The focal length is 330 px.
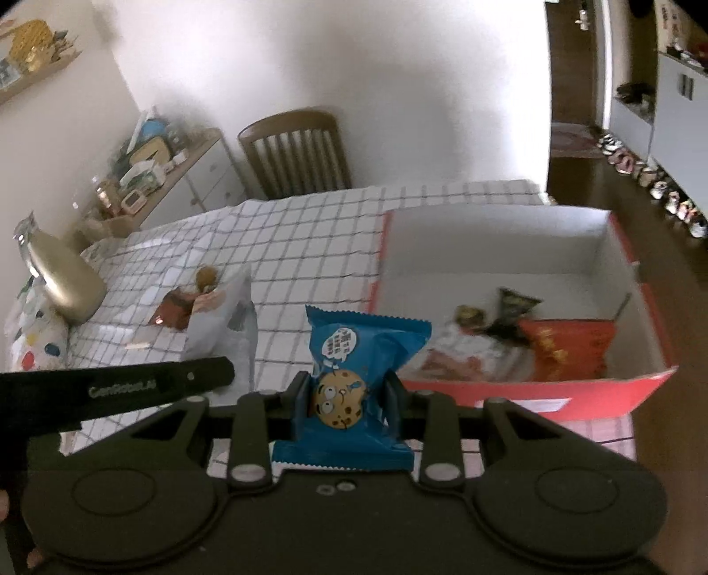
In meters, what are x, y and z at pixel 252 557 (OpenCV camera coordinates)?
(-0.014, 0.037, 0.036)

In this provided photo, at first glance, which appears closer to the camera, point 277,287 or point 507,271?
point 507,271

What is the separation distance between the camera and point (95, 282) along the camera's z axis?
627mm

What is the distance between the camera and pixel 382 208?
562mm

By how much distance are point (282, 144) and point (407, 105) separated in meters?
0.504

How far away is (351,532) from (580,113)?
3.278 m

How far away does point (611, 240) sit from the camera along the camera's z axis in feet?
0.934

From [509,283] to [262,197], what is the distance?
1.255m

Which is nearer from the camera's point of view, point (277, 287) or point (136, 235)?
point (277, 287)

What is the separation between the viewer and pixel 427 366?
32.6cm

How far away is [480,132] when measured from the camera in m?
1.037

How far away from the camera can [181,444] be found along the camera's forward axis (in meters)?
0.063

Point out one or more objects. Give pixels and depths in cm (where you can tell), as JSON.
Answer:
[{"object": "white packet", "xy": [226, 319], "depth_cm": 17.9}, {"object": "wooden chair", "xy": [294, 153], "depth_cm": 119.9}, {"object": "blue cookie packet", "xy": [359, 345], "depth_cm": 13.0}, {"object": "gold kettle", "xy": [62, 279]}, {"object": "red box", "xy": [620, 389], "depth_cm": 19.2}, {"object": "cluttered sideboard", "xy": [177, 177], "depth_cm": 97.0}]

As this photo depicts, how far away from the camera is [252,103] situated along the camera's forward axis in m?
1.070

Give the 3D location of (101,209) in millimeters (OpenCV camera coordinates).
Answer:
(-784, -298, 799)

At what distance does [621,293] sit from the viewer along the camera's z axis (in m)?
0.267

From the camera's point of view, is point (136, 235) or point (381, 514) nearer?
point (381, 514)

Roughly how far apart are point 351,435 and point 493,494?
7.3 cm
